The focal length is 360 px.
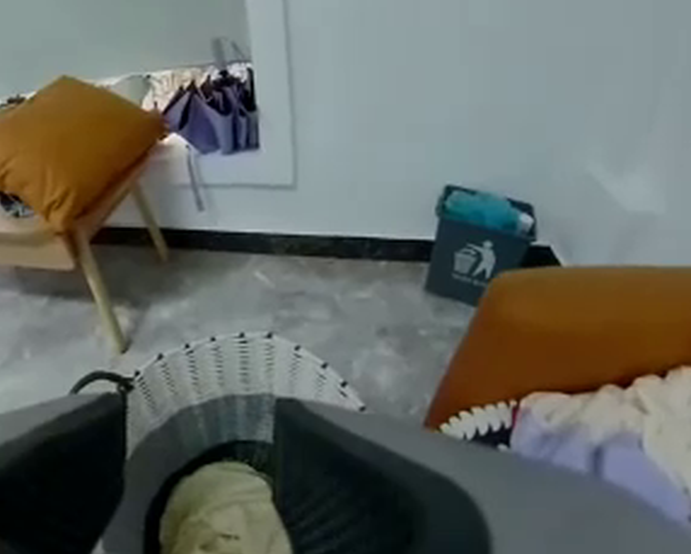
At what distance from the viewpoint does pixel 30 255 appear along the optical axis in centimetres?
63.0

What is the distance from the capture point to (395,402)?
91.8 cm

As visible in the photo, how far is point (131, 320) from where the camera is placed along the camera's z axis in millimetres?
982

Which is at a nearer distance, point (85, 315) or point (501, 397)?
point (501, 397)

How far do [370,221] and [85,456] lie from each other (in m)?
1.150

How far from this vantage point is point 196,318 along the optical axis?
3.371ft

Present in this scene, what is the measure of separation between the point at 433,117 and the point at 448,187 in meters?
0.219

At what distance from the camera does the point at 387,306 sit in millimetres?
1146

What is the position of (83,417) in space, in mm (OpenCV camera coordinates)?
(-57, 35, 68)

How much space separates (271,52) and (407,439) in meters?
0.959

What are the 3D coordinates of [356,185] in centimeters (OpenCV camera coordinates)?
(3.9, -26.9, 109.8)

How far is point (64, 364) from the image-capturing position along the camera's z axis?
82.9 centimetres

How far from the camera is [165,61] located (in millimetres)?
922

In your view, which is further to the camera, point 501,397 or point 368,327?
point 368,327

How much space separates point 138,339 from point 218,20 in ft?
3.224

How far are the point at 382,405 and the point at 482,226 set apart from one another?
50.4 cm

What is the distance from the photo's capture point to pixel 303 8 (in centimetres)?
75.3

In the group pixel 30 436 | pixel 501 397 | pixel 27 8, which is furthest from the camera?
pixel 27 8

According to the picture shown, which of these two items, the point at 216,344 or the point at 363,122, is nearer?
the point at 216,344

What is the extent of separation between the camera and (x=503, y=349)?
46.6 cm

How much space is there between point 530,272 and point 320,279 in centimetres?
79.8

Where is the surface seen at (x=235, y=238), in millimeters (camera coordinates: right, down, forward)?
(-371, -130, 1218)

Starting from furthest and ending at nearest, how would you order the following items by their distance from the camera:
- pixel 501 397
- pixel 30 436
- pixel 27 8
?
pixel 27 8 → pixel 501 397 → pixel 30 436
